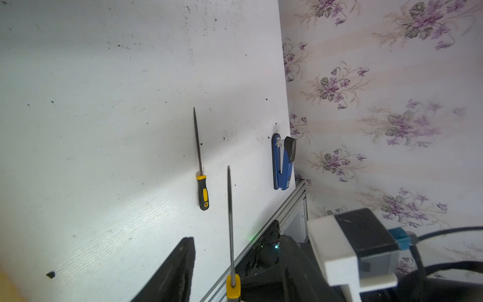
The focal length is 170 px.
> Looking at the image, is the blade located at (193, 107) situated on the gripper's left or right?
Looks like left.
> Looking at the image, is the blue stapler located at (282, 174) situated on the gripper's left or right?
Looks like right.
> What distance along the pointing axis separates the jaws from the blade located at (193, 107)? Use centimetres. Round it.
23 centimetres more.
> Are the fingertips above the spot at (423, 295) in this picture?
Yes.
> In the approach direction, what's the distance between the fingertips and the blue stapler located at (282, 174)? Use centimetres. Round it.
35 centimetres ahead.
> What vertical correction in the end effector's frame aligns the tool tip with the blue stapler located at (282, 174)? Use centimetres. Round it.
The gripper should go 20 centimetres down.
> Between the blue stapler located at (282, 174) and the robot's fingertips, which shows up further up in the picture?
The blue stapler located at (282, 174) is further up in the picture.
